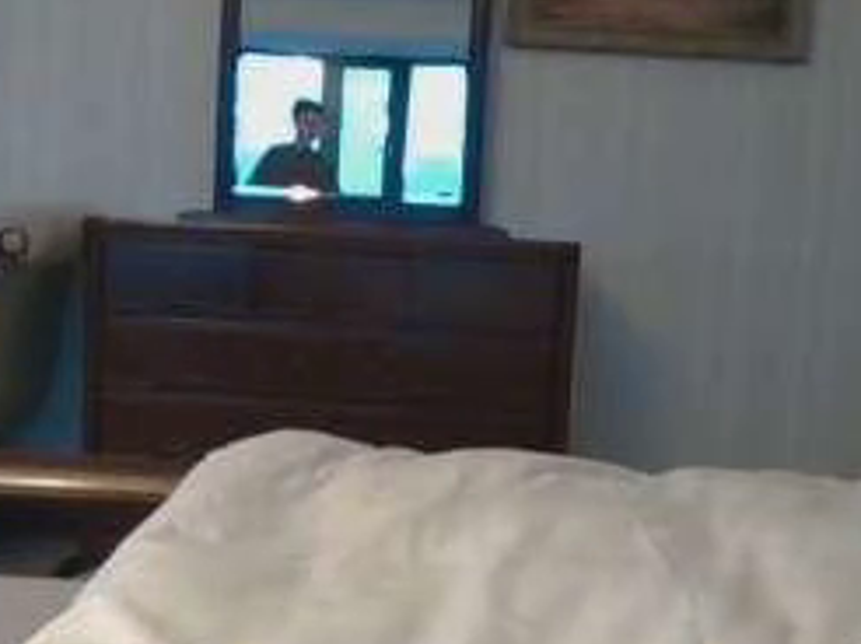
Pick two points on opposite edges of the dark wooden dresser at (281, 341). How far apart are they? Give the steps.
True span ~ 113.2 cm
Opposite edges: (84, 338), (571, 346)
Apparent span = sqrt((571 - 84)**2 + (346 - 338)**2) = 487 px
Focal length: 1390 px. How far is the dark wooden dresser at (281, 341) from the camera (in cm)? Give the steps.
Depth = focal length * true span / apparent span = 1390 * 113.2 / 487 = 323.1 cm
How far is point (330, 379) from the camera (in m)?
3.232
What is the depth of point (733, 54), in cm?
366.6
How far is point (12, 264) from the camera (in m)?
2.984
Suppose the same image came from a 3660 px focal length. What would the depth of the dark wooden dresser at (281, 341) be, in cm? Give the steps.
Depth = focal length * true span / apparent span = 3660 * 113.2 / 487 = 850.7 cm
